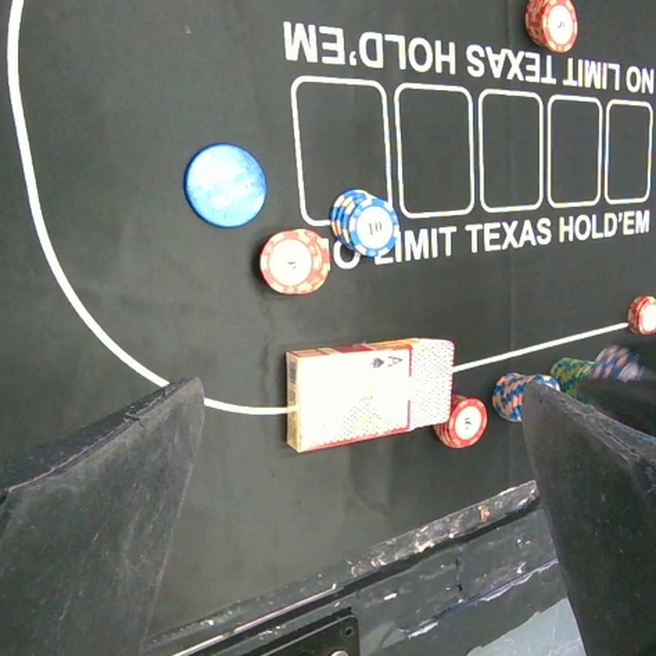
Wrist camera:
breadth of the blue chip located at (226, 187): 0.048 metres.
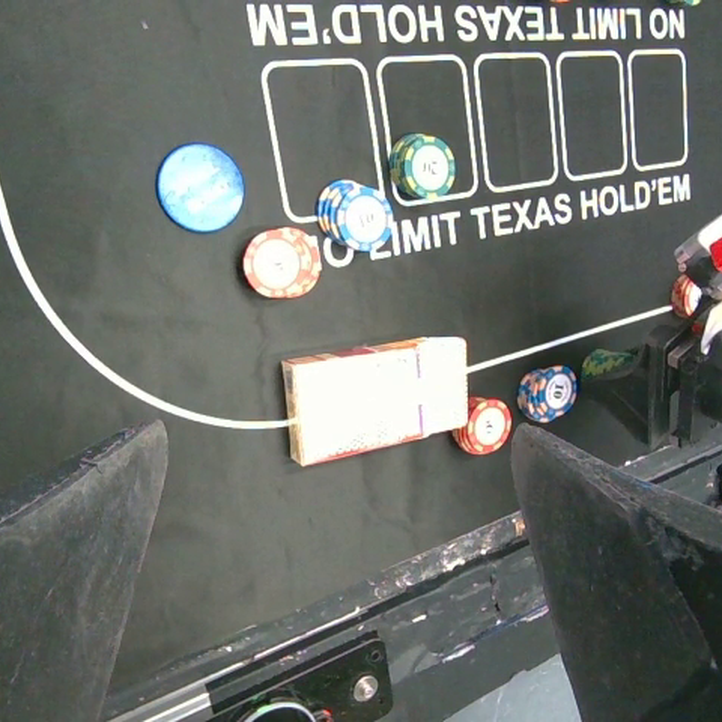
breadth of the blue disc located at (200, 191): 0.049 metres.
